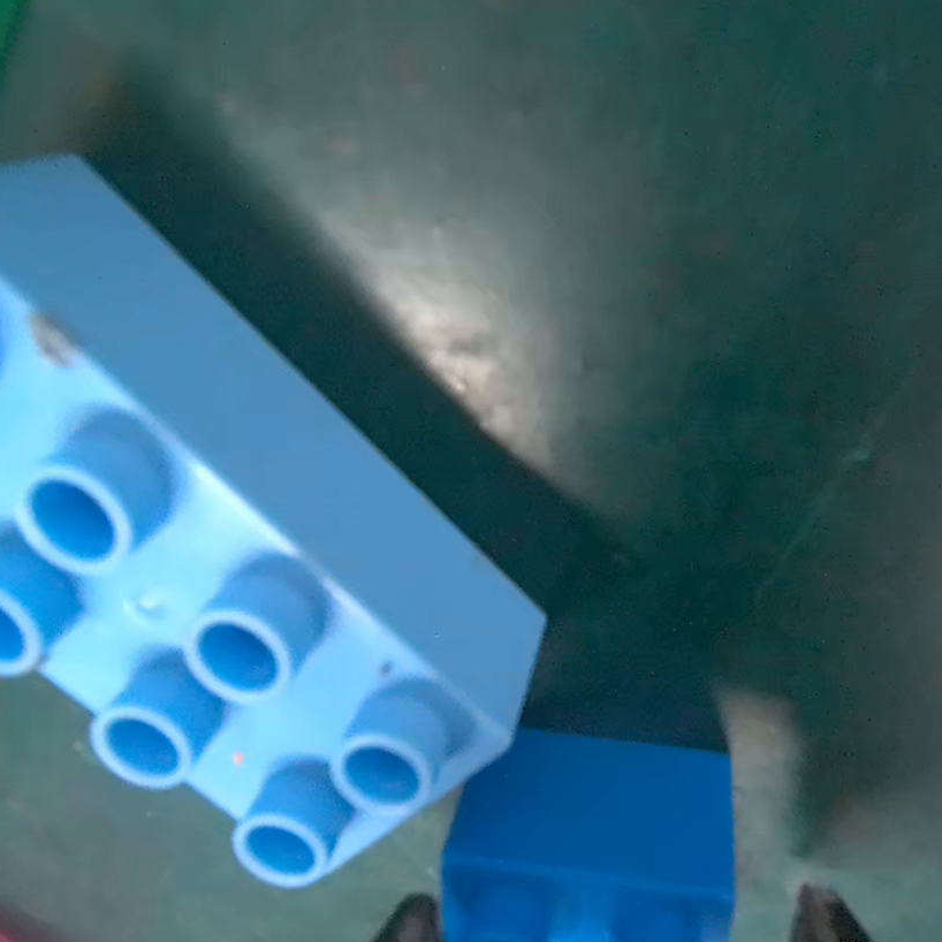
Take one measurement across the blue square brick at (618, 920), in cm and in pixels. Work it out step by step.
Actual size ≈ 3.1 cm
Opposite edges: (444, 900), (727, 933)
Size in pixels = √((727 - 444)² + (933 - 900)²) = 285 px
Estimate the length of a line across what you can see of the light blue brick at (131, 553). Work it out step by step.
Actual size ≈ 3.7 cm
Opposite edges: (43, 673), (278, 355)
Size in pixels = √((278 - 43)² + (673 - 355)²) = 395 px
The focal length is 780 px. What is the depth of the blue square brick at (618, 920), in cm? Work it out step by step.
Depth = focal length × actual size / size in pixels = 780 × 3.1 / 285 = 8.5 cm
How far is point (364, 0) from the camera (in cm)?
6.9
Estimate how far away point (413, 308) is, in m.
0.080
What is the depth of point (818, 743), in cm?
9.8
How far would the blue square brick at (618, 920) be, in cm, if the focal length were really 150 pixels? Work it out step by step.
Depth = focal length × actual size / size in pixels = 150 × 3.1 / 285 = 1.6 cm
